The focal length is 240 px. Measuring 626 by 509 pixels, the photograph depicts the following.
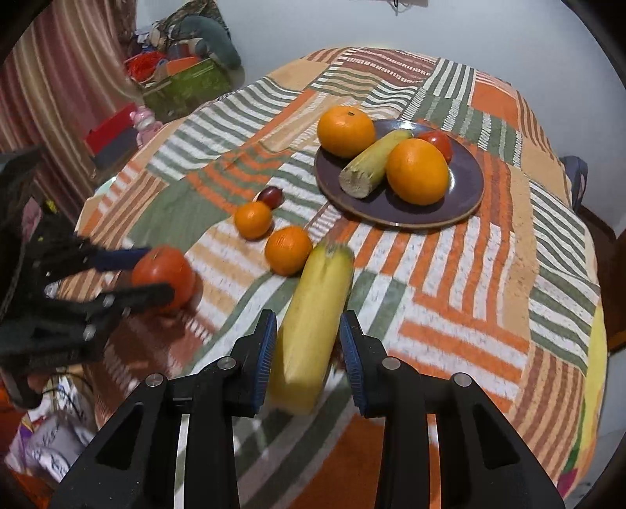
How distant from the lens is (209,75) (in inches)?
42.59

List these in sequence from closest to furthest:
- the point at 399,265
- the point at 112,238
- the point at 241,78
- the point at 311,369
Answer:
the point at 311,369 → the point at 399,265 → the point at 112,238 → the point at 241,78

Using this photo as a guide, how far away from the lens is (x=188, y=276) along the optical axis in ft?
0.519

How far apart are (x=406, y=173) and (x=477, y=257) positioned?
0.313ft

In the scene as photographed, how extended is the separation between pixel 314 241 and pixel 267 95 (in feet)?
1.124

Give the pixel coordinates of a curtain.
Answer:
(51, 90)

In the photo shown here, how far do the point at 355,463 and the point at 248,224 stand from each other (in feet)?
0.625

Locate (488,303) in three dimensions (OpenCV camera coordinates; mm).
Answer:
(146, 35, 151)

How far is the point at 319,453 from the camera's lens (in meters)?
0.101

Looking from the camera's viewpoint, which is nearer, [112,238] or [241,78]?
[112,238]

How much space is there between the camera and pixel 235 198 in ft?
0.838

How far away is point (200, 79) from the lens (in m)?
1.048

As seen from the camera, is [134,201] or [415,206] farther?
[134,201]

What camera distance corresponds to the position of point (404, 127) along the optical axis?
0.887 feet

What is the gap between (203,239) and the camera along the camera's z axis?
0.216 m

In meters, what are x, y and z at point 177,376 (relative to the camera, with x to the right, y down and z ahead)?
(-0.088, 0.080, 0.135)

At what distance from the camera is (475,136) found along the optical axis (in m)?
0.273

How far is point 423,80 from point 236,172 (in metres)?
0.429
